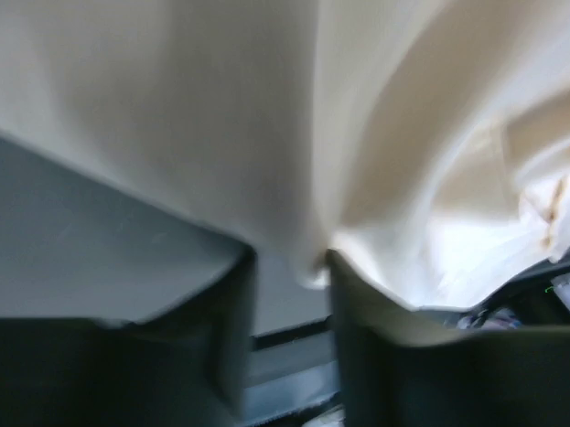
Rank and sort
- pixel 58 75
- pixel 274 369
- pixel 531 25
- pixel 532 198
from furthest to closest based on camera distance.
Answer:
pixel 274 369 > pixel 532 198 > pixel 531 25 > pixel 58 75

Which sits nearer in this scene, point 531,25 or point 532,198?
point 531,25

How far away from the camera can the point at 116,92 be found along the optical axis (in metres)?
0.069

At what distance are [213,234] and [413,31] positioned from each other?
8.8 centimetres

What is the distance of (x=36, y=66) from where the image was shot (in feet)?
0.201

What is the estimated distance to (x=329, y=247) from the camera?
13.8 cm

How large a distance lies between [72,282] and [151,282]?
0.027m

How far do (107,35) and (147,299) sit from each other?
0.381 ft

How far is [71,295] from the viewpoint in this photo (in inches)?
5.16

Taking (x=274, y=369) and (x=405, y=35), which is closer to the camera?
(x=405, y=35)

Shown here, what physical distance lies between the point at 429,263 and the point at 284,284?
0.086 m

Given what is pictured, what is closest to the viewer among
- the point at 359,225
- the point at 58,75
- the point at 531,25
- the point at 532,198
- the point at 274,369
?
the point at 58,75

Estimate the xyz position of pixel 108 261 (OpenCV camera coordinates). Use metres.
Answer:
(-0.060, 0.016, 0.121)

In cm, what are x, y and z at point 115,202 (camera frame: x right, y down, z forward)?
(-4.7, -0.3, 10.0)

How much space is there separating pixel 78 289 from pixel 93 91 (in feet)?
0.290

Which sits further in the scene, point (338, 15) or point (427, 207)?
point (427, 207)

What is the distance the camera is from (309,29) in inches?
2.79

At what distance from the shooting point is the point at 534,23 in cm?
9.0

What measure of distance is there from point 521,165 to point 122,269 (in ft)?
0.511

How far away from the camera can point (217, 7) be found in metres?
0.063

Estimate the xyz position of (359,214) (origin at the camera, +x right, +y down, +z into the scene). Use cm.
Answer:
(2.7, 0.0, 13.0)

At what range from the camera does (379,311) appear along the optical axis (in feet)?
0.277

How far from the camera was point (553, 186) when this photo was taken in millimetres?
195
